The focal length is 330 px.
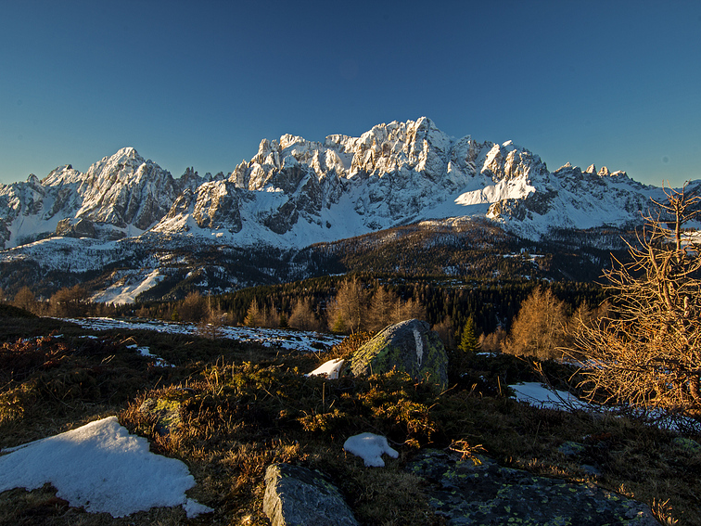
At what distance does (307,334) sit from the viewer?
33308 mm

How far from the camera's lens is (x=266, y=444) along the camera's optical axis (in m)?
4.39

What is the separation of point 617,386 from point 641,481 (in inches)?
150

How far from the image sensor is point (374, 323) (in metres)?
50.0

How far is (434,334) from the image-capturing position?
1033 cm

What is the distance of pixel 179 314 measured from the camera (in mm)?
66297

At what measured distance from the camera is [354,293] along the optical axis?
171 feet

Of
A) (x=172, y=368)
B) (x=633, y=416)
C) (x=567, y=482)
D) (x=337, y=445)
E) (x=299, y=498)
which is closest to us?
(x=299, y=498)

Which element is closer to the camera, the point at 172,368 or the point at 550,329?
the point at 172,368

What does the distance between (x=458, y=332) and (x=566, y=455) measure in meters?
63.7

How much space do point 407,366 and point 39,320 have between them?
24040mm

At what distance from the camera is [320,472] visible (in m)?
3.55

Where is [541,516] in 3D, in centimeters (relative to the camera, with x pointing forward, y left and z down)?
(309, -184, 244)

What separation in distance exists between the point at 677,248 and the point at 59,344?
1690 centimetres

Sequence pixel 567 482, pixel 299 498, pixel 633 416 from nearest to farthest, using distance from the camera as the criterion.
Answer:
pixel 299 498 → pixel 567 482 → pixel 633 416

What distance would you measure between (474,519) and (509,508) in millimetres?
442

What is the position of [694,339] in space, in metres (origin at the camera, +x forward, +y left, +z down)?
(5.79, -6.30, 1.43)

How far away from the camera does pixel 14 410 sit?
616 cm

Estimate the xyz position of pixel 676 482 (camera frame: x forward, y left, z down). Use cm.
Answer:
(379, -390, 264)

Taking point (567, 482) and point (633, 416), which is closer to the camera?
point (567, 482)

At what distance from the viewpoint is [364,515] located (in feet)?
10.0

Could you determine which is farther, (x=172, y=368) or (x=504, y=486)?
(x=172, y=368)

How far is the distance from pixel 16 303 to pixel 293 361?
73.1m
